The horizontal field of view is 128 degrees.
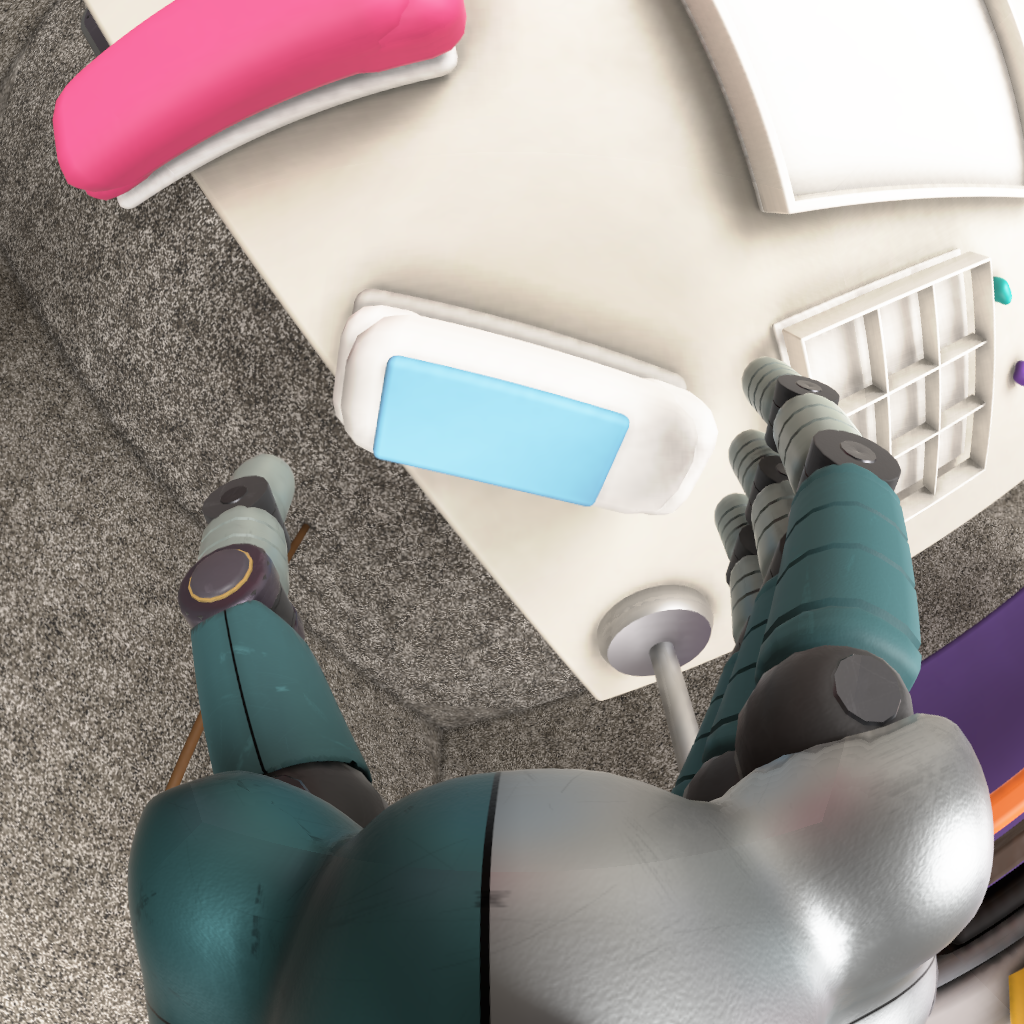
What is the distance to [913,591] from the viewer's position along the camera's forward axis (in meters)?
0.062

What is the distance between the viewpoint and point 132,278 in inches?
31.20

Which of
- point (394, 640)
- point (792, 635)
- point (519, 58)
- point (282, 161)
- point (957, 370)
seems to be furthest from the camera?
point (394, 640)

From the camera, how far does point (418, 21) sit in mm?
115

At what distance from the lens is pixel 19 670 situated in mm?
544

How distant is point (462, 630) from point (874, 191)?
60.90 inches

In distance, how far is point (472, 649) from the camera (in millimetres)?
1601

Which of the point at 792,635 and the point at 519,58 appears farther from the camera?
the point at 519,58

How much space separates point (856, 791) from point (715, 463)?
1.119 feet

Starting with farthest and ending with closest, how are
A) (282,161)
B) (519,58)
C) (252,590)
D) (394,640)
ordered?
(394,640) > (282,161) > (519,58) > (252,590)

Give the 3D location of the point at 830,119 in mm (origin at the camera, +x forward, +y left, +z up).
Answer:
(174, -216, 266)

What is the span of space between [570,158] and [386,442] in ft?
0.662

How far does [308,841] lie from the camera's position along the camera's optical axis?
1.82 inches

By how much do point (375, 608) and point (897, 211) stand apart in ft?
5.159

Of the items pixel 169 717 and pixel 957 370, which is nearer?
pixel 957 370

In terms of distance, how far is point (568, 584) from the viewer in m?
0.414

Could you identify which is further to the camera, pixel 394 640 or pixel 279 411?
pixel 394 640

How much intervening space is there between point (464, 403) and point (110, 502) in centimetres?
134.3

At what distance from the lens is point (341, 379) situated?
0.239 m

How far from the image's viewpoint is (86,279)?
2.495 feet

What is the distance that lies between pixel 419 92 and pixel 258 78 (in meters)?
0.104

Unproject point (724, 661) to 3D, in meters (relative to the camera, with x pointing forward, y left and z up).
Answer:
(1.540, -0.802, -0.564)

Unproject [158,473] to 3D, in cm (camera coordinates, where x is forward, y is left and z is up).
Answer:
(113.8, 110.9, 12.1)
